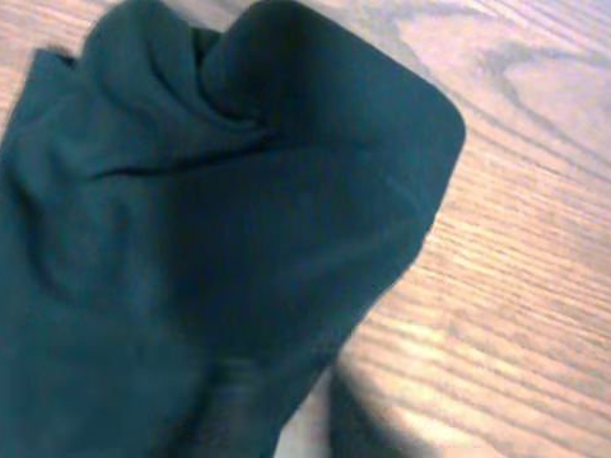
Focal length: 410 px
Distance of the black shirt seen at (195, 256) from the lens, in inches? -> Around 8.4 inches.
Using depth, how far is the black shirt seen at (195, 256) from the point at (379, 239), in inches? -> About 4.1 inches, straight-line.
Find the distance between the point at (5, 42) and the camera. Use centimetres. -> Estimated at 21.1 centimetres.
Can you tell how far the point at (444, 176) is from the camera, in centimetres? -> Roughly 26.7 centimetres.
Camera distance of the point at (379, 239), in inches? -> The depth is 9.5 inches.
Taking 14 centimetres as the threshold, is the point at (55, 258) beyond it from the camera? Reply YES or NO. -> YES.
